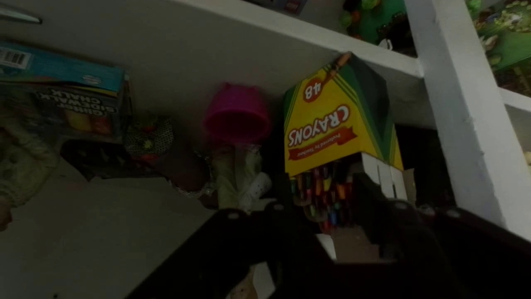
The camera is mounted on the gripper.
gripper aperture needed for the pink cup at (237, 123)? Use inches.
2.1 in
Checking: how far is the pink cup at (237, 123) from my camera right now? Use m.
0.286 m
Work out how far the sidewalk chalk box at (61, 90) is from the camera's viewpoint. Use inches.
9.0 in
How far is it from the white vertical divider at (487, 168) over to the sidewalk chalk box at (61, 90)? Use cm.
30.3 cm
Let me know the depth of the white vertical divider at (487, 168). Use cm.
19.6 cm
